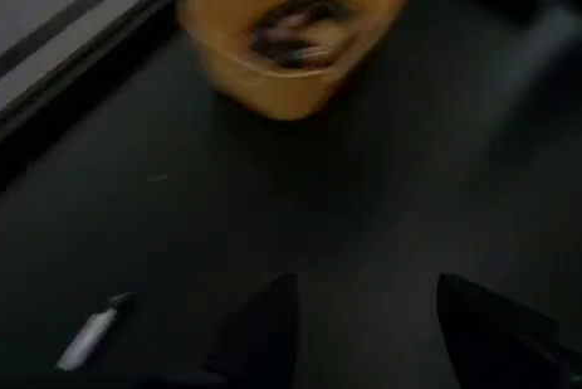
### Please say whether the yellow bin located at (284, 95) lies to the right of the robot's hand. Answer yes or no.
no

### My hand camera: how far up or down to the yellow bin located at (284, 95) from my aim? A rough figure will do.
up 41 mm

